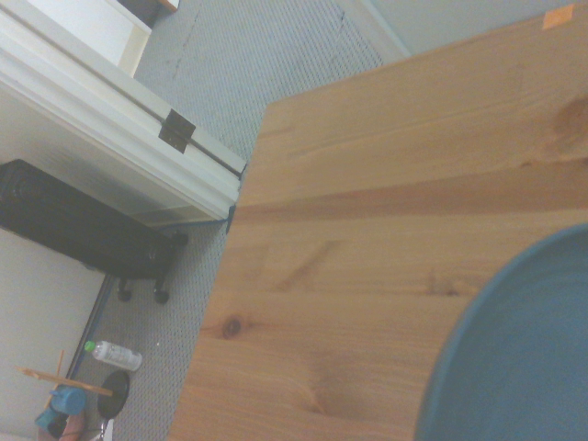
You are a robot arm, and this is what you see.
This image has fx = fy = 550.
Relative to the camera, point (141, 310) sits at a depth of 75.0 inches.
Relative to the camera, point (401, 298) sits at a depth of 16.2 inches.
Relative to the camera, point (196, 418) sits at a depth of 19.6 inches.
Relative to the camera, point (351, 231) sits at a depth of 18.6 inches.
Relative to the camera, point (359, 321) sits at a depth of 16.8 inches.
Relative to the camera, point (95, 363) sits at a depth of 76.7 inches.
